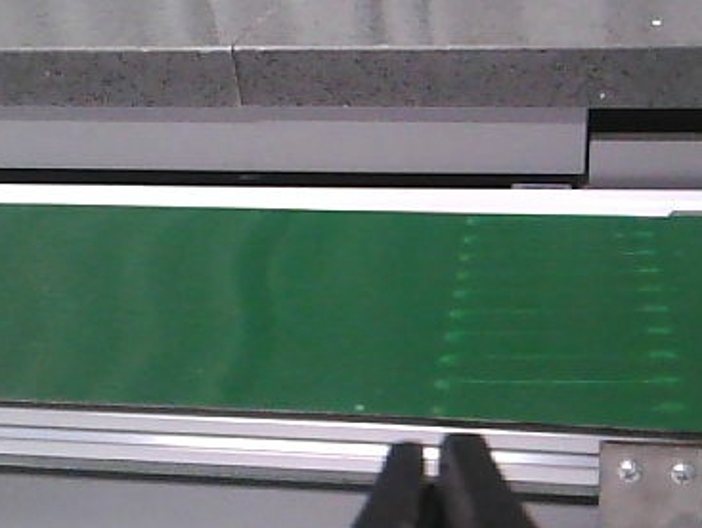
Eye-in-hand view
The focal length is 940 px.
In camera coordinates, the metal bracket at (664, 521) has a depth of 12 inches.
The camera sees the spot at pixel (92, 52) at a depth of 24 inches.
Checking the spot at pixel (444, 129) against the spot at pixel (171, 328), the farther from the camera turns out to be the spot at pixel (444, 129).
